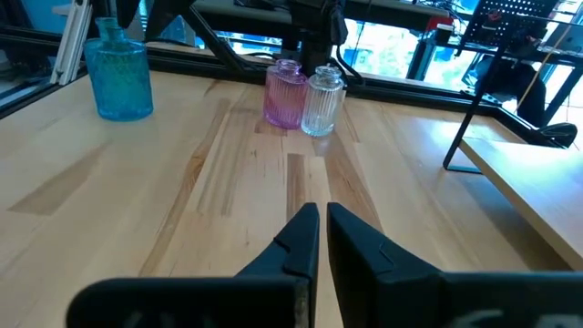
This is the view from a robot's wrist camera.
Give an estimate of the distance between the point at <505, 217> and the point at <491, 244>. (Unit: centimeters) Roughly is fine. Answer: About 6 cm.
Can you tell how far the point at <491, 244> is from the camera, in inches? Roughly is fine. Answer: About 11 in.
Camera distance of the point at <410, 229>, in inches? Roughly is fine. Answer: I'd say 11 in.
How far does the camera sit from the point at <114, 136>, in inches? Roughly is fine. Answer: The depth is 13 in.
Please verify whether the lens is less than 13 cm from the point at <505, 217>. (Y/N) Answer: N
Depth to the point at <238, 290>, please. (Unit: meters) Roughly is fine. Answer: Looks like 0.03 m.
